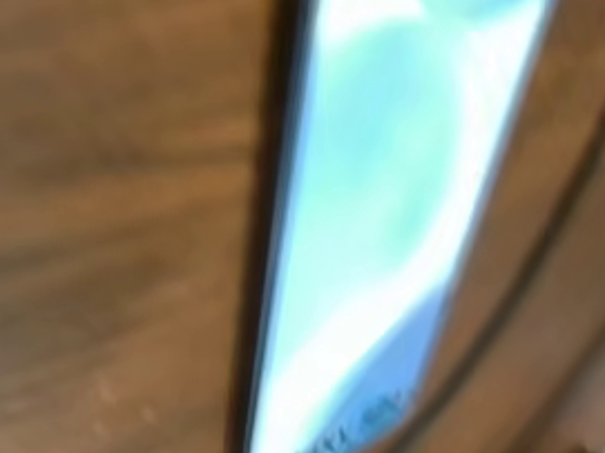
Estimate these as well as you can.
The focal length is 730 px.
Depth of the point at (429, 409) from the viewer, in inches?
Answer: 11.4
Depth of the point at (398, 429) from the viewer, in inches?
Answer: 10.8
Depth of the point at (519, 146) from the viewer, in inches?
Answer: 8.7
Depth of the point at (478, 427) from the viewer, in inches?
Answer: 13.9
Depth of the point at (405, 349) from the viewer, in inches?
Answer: 8.6
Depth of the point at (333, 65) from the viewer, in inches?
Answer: 5.2
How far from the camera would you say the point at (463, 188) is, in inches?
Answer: 7.5
